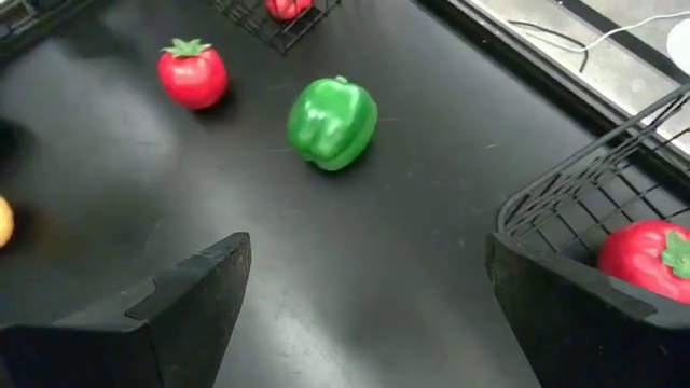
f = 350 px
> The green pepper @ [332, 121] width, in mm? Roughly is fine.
81 mm.
